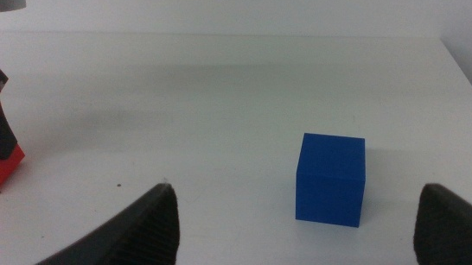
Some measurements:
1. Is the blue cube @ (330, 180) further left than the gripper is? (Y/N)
N
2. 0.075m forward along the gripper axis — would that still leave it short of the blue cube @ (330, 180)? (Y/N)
Y
